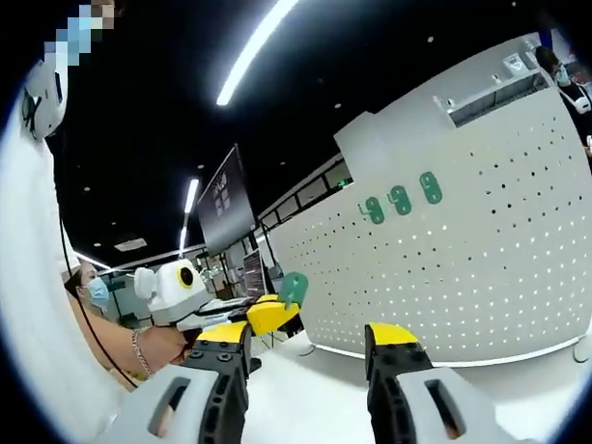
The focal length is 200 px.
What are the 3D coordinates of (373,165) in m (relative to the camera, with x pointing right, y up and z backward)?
(1.084, 0.808, -2.672)

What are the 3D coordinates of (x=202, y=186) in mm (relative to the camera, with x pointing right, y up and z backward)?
(-1683, 642, -3367)

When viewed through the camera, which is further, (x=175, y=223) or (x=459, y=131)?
(x=175, y=223)

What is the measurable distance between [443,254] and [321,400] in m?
0.35

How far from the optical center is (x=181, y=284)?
198 mm

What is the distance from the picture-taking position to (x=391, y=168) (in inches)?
10.94

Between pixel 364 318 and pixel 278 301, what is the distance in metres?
0.27

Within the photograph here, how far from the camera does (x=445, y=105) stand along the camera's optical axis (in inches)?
56.54

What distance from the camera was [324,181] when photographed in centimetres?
414.7

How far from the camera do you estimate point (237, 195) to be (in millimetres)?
792

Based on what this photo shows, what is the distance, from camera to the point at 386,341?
76 mm

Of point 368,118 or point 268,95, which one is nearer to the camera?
point 268,95

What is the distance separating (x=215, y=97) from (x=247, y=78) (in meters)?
0.40

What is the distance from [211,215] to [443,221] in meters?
1.01

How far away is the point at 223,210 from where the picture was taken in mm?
899

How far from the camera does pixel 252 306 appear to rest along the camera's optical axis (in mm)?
189

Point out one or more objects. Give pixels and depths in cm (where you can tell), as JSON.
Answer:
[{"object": "pegboard", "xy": [486, 272]}, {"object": "green hook", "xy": [295, 288], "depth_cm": 18.4}]

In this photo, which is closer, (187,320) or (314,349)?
(187,320)
